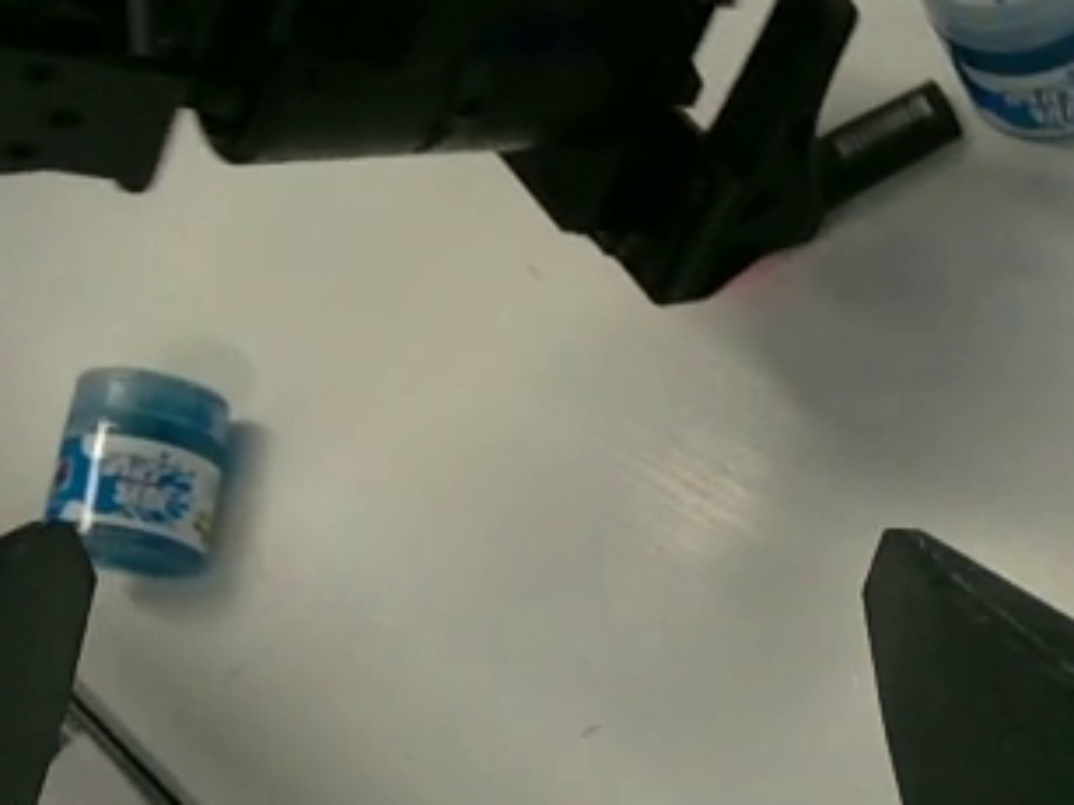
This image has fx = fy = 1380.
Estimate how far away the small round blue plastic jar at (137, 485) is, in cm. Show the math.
Real span ≈ 7.9 cm
Edge pixels: (119, 573), (161, 374)
Span in the image = √((161 − 119)² + (573 − 374)²) = 203 px
Depth = focal length × real span / span in the image = 1380 × 7.9 / 203 = 53.7 cm
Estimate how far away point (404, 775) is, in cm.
47.3
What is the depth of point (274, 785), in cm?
50.1
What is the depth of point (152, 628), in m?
0.564
